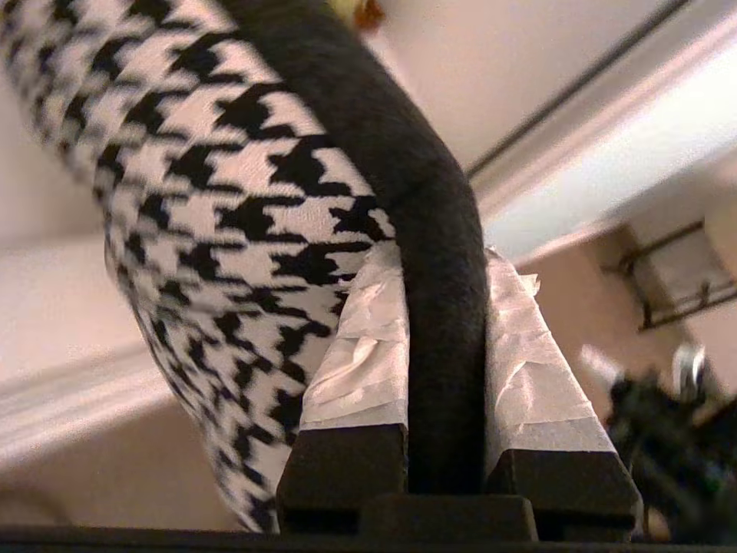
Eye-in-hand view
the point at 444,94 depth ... 30.8 inches
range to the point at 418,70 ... 31.9 inches
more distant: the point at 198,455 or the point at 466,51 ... The point at 198,455
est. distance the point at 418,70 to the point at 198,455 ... 30.5 inches
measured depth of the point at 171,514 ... 33.8 inches
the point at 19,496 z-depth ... 29.1 inches
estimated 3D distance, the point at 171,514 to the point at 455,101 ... 32.6 inches
